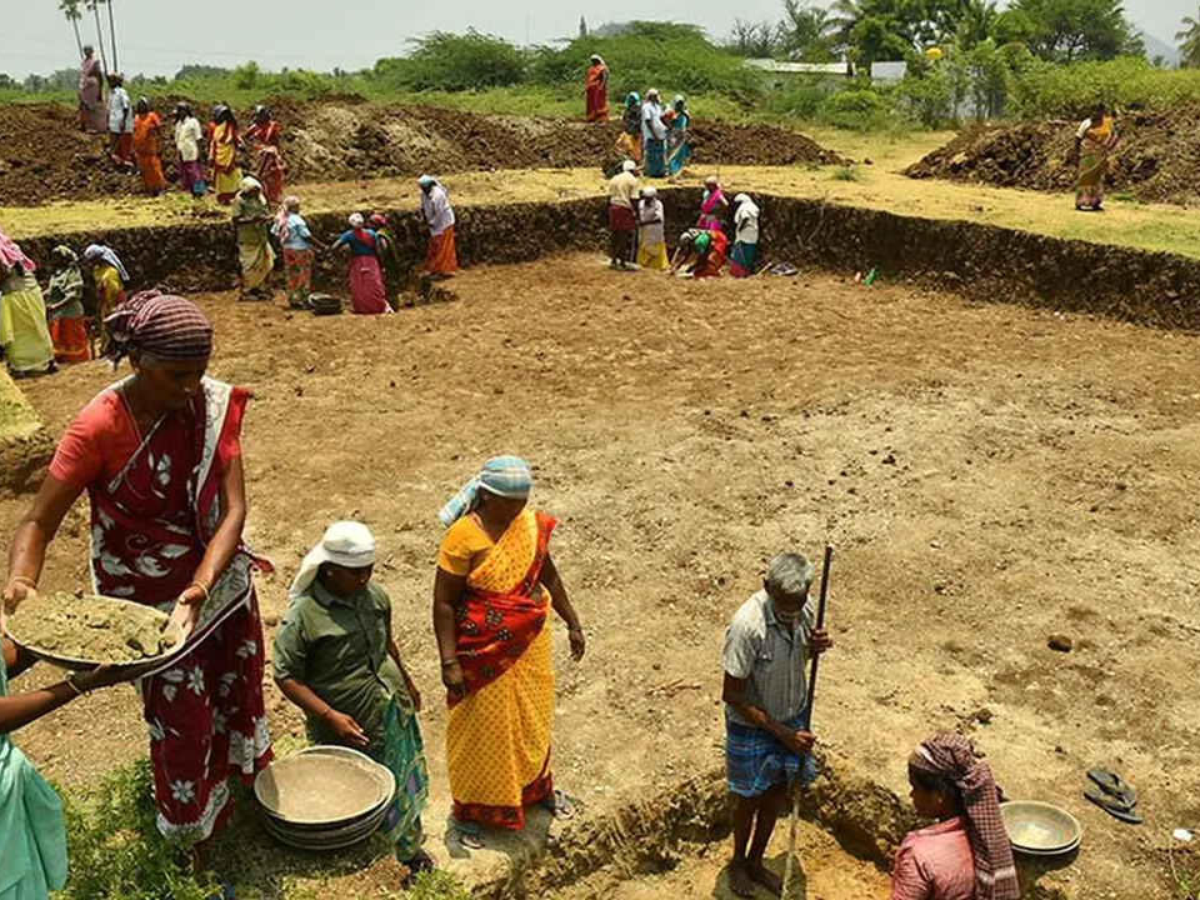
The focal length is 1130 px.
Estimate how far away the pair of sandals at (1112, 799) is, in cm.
512.9
